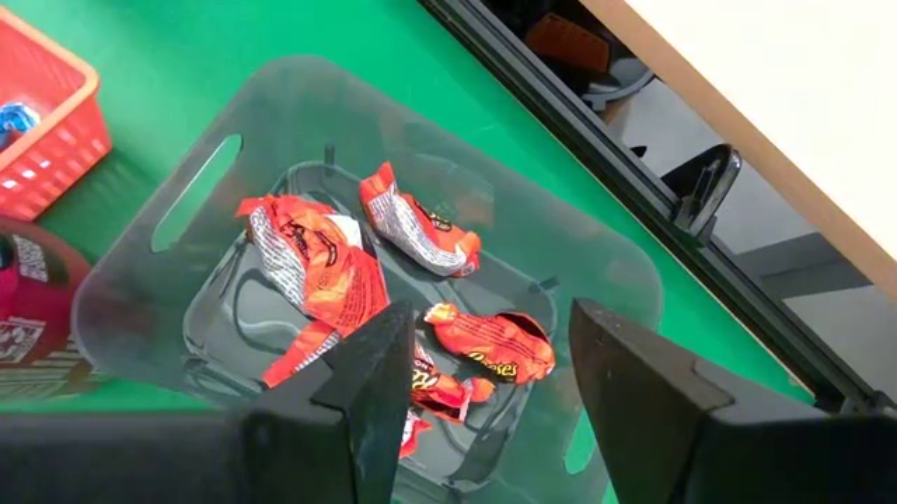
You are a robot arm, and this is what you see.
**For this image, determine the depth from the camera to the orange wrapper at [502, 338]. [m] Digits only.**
0.229

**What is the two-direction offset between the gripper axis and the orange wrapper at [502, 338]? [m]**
0.019 right / 0.065 down

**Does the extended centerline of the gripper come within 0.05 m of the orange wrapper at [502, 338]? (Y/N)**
N

